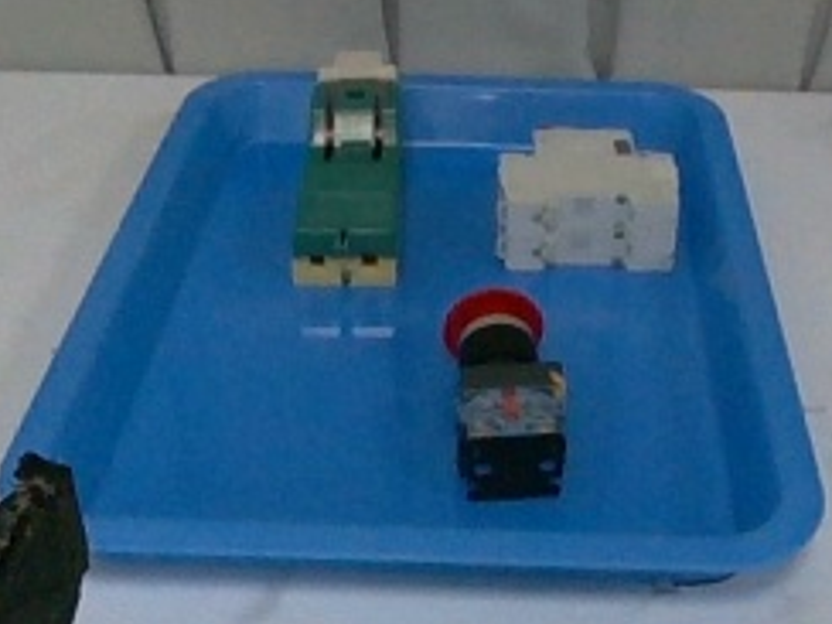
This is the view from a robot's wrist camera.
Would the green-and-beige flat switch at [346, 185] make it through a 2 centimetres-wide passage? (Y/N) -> N
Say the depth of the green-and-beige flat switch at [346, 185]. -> 58.9 centimetres.
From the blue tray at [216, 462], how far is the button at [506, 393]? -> Just about 10.7 centimetres.
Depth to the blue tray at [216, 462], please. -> Estimated at 48.3 centimetres.
